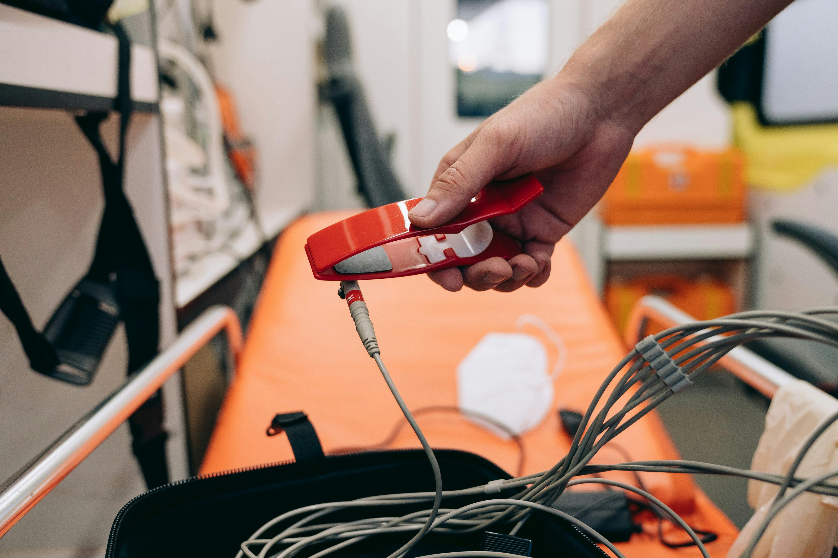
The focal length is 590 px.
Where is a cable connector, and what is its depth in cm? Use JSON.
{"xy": [360, 315], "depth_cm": 32.6}
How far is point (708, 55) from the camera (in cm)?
40.1
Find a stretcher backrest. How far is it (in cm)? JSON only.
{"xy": [419, 366], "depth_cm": 66.8}
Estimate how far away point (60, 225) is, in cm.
50.0
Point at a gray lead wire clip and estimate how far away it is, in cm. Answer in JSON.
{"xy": [663, 365], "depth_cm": 30.2}
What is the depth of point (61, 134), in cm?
49.0
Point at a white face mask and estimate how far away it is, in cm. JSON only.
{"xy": [510, 378], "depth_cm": 62.4}
